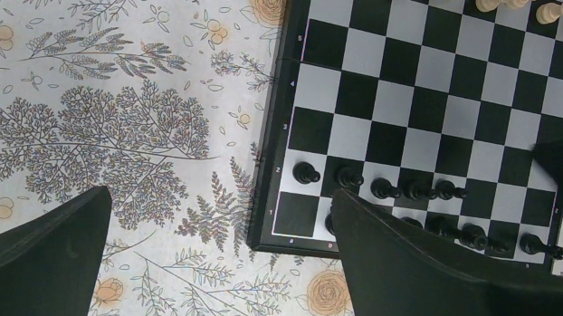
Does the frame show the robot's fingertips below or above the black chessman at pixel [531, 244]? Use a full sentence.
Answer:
In the frame, the robot's fingertips are above the black chessman at pixel [531, 244].
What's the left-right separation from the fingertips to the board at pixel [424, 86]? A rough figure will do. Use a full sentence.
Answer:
Compared with the fingertips, the board at pixel [424, 86] sits off to the side by 6 inches to the right.
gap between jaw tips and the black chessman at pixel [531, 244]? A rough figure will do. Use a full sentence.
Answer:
The distance separating the black chessman at pixel [531, 244] from the fingertips is 13 inches.
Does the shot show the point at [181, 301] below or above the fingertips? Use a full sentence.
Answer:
The point at [181, 301] appears below the fingertips in the shot.
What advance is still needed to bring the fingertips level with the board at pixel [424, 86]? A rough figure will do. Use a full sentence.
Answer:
The along-axis distance from the fingertips to the board at pixel [424, 86] works out to 6 inches.
